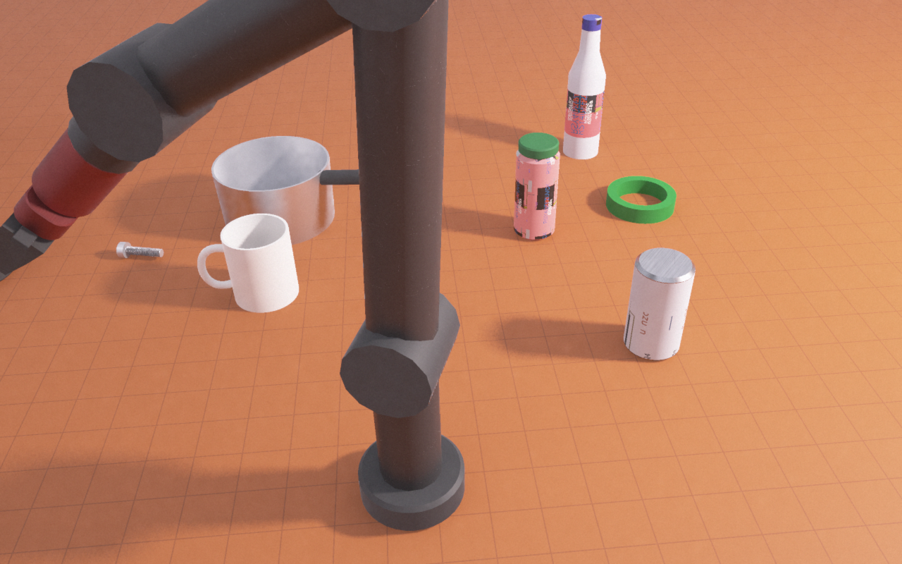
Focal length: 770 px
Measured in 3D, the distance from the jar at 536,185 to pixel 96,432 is 62 cm.
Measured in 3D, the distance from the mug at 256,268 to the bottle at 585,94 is 61 cm.
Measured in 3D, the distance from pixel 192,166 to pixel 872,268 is 107 cm.
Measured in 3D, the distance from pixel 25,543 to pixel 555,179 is 75 cm.
